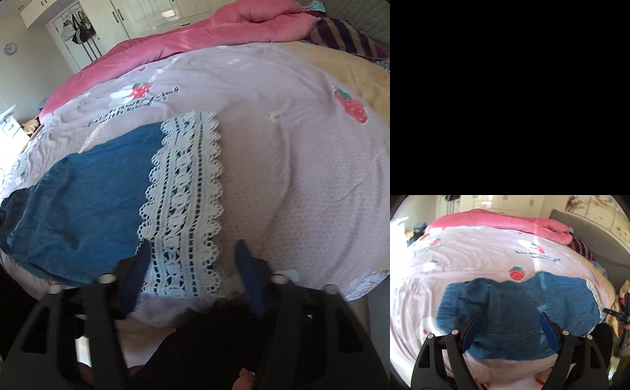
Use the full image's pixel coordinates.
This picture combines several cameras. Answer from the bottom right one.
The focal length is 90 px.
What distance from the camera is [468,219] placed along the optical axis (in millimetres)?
508

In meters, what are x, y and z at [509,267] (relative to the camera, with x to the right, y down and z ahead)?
(0.000, -0.077, 0.293)

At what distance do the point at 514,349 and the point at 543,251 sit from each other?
475 millimetres

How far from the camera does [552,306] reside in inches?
7.34

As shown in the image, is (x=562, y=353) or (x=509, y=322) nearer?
(x=562, y=353)

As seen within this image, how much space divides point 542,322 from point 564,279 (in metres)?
0.245

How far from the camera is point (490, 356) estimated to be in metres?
0.111

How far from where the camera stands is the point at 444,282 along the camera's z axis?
0.194 metres

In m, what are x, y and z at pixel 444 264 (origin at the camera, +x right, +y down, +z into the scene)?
(-0.213, -0.086, 0.239)

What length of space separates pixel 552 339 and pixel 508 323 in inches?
3.18

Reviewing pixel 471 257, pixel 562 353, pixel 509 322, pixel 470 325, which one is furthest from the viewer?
pixel 471 257

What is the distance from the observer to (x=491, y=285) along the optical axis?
179 millimetres

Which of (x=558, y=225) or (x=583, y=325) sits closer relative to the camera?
(x=583, y=325)

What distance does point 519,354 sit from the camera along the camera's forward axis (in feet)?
0.383

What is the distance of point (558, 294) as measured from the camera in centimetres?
21.7

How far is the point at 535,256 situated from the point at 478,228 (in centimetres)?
44.2

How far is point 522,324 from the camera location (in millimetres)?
144
